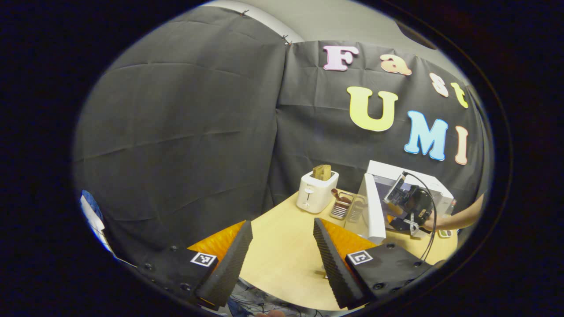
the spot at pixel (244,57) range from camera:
624 mm
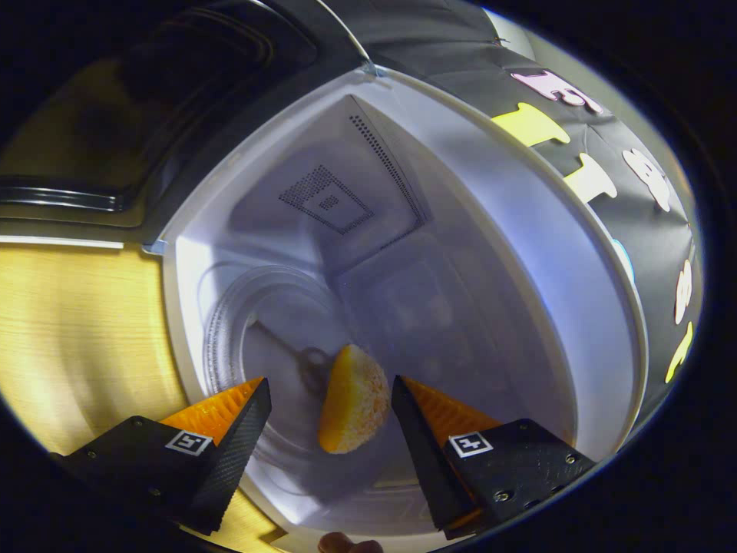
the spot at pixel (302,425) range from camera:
151 mm
